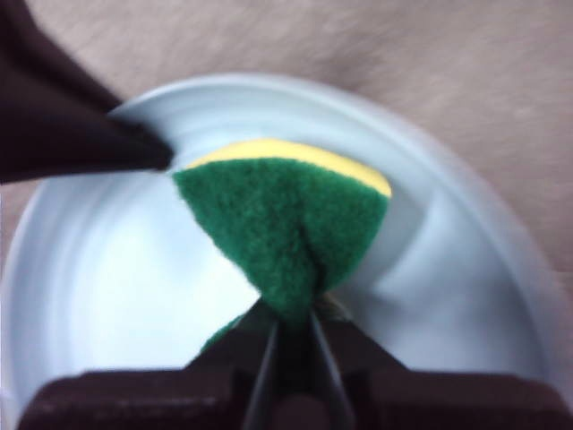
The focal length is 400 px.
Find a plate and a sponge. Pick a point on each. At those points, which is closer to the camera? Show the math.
Plate: at (118, 284), depth ≈ 19.0 cm
Sponge: at (293, 210), depth ≈ 10.6 cm
Compare the depths: 10.6 < 19.0
Answer: sponge
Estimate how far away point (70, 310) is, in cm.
18.6
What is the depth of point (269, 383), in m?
0.087
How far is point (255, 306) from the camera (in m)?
0.111
